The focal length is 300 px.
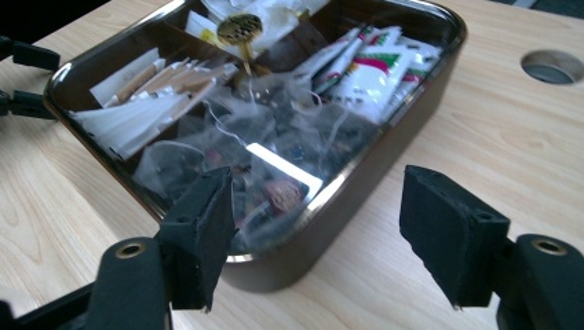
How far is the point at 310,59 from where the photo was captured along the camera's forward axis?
0.269 meters

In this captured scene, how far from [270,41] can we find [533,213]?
0.767 ft

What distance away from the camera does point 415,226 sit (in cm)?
9.1

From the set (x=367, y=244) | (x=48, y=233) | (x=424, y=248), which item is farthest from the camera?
(x=48, y=233)

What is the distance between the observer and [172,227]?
2.65 inches

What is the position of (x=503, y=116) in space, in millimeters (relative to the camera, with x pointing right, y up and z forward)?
(174, 40, 243)

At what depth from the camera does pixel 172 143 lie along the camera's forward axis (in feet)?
0.638

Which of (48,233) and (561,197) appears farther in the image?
(48,233)

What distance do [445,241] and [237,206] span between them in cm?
11.1

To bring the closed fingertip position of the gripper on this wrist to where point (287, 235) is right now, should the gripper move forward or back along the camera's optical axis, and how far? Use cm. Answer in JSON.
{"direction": "forward", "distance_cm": 3.0}

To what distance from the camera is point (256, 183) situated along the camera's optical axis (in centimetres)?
16.9

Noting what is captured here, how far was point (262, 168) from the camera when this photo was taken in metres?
0.177

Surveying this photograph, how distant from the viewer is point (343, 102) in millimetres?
222

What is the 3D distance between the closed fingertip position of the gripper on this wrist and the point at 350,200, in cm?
7.5

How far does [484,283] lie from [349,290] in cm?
12.2

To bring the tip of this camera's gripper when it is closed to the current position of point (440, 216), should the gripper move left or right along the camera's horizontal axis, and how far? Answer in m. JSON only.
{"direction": "right", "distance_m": 0.030}

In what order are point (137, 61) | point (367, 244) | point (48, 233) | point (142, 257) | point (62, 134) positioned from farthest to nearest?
point (62, 134) → point (137, 61) → point (48, 233) → point (367, 244) → point (142, 257)

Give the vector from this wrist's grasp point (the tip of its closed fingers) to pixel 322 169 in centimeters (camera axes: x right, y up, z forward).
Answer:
(1.0, 0.3, 7.1)

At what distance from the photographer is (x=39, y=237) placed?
0.752ft

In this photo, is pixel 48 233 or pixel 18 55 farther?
pixel 18 55

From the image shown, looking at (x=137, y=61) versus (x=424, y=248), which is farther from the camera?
(x=137, y=61)

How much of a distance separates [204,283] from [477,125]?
0.249 metres

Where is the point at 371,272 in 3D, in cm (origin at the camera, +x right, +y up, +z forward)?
(5.0, -6.8, 18.7)

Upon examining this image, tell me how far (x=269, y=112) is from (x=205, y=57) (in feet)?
0.354

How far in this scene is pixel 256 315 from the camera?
7.09 inches

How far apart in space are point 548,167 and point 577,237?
0.052m

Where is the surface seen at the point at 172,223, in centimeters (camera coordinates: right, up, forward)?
(-2.7, -1.3, 6.7)
